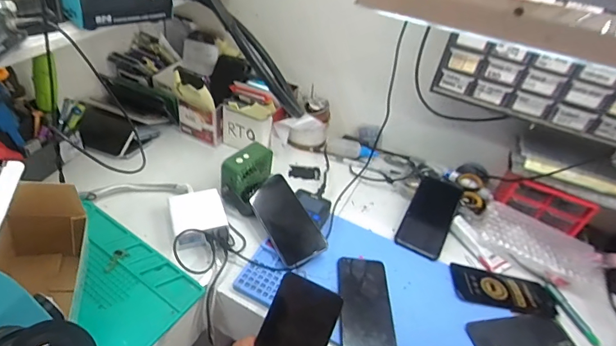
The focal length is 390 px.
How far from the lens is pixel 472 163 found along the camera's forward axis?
802 mm

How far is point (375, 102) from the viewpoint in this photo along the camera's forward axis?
30.64 inches

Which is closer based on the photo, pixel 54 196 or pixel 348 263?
pixel 54 196

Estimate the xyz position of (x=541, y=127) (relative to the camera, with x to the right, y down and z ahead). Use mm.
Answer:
(347, -69, 608)

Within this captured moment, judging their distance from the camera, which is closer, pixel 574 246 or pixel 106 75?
pixel 574 246

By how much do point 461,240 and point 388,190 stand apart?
160 millimetres

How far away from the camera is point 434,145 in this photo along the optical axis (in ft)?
2.713

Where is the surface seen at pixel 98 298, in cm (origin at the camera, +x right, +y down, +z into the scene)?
(-29.3, 17.6, 52.3)

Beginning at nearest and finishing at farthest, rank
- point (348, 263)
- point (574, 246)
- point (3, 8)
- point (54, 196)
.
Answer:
point (3, 8) < point (54, 196) < point (348, 263) < point (574, 246)

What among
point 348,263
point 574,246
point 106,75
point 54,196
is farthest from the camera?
point 106,75

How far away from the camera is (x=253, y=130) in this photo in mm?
786

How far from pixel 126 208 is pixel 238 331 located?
0.287 metres

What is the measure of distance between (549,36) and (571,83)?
0.219 m

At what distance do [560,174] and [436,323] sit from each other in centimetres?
32.0

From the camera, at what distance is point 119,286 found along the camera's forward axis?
1.779ft

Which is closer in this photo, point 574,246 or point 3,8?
point 3,8

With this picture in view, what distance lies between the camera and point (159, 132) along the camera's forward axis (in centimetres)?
81.1

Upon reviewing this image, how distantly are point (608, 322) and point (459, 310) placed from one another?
25.0cm

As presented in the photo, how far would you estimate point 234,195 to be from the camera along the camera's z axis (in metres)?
0.663

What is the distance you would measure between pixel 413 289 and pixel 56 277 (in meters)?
0.524

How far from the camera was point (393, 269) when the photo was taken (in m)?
0.634

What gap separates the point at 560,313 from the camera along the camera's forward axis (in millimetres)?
645

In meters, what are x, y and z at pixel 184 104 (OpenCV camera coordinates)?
(-0.256, -0.143, 0.784)
